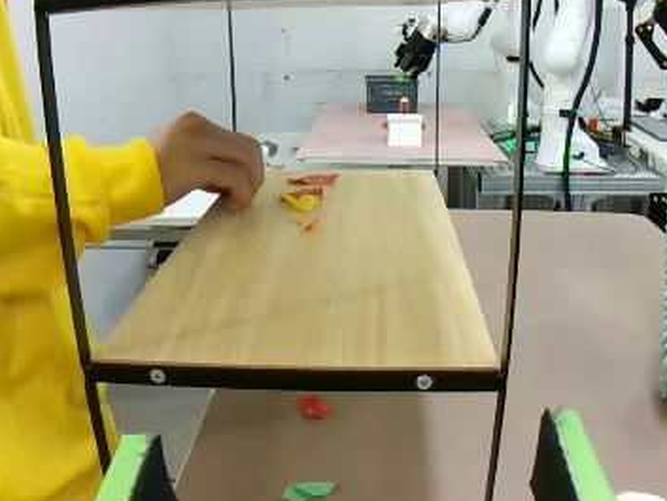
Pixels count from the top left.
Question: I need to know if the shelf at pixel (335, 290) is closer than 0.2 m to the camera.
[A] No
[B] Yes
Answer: [A]

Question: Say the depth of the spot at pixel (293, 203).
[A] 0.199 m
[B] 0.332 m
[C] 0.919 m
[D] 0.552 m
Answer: [D]

